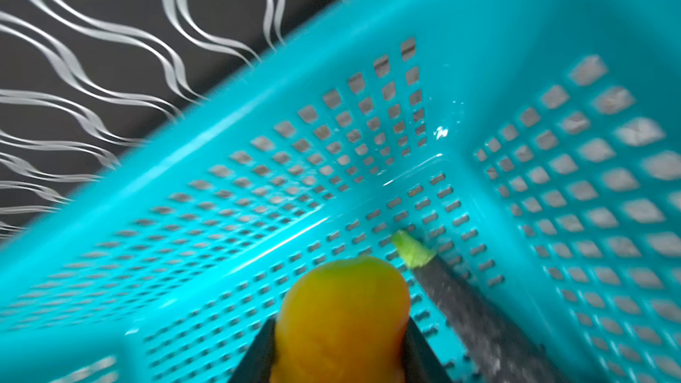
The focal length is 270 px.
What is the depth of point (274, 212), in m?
0.16
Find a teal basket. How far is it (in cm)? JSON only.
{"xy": [497, 107], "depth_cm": 11.8}
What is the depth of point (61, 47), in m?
0.15
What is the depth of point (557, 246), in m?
0.12
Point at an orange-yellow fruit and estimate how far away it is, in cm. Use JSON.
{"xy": [336, 380], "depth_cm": 7.0}
